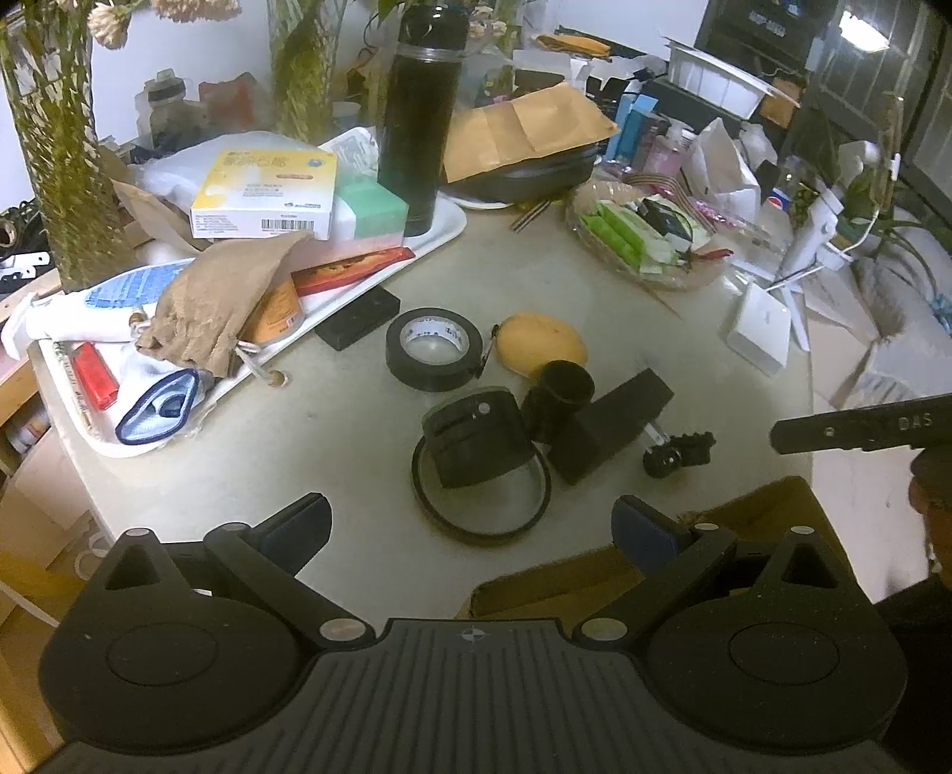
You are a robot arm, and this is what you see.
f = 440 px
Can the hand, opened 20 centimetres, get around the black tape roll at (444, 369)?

yes

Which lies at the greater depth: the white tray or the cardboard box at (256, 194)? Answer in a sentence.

The farther one is the cardboard box.

